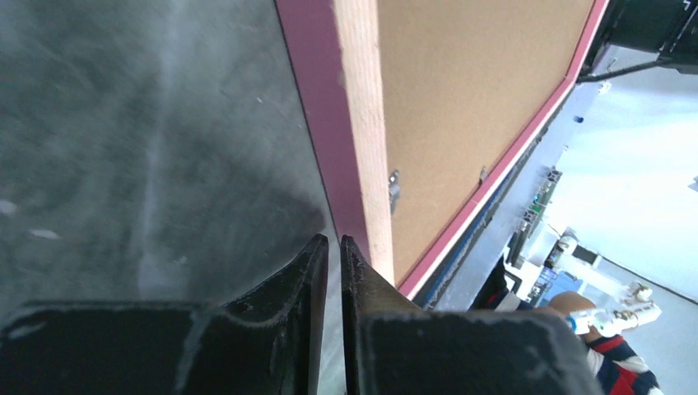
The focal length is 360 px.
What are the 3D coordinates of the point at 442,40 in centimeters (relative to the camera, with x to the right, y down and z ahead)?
(4.0, -6.7, 14.8)

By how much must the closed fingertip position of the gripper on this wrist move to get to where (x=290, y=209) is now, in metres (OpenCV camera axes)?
(-0.015, -0.014, -0.019)

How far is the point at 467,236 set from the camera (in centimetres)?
39.2

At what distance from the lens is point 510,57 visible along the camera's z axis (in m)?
0.220

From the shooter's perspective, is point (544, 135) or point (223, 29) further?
point (544, 135)

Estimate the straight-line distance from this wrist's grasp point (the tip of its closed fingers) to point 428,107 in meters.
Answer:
0.076

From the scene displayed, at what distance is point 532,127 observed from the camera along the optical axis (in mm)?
333

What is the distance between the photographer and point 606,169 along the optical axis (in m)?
1.335

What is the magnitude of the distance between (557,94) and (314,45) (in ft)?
1.189

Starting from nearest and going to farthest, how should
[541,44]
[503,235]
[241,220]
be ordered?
[241,220]
[541,44]
[503,235]

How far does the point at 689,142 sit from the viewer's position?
1.080 meters

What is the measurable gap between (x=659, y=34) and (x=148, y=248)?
55.7cm

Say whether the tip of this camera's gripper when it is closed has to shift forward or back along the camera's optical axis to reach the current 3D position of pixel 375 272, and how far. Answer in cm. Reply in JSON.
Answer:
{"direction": "back", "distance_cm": 4.8}

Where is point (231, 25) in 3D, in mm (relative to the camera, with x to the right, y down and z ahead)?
(-27, -40, 82)

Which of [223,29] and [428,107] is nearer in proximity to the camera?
[223,29]

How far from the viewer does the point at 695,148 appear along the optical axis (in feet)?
3.557

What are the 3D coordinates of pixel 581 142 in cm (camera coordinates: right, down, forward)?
(86.1, -21.1, 129.7)

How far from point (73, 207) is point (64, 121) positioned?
0.73 inches

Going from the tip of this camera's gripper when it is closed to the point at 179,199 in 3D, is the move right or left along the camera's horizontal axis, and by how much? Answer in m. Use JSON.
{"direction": "left", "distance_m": 0.038}

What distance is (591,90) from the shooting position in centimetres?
73.7

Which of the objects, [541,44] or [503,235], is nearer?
[541,44]

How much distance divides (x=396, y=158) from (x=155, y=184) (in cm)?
10.5

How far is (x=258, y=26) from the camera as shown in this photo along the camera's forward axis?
0.087 m

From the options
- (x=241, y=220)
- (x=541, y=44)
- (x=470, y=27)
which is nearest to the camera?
(x=241, y=220)

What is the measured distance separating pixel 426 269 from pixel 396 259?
45 millimetres

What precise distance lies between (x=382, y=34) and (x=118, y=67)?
0.080 m

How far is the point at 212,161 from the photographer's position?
0.310 ft
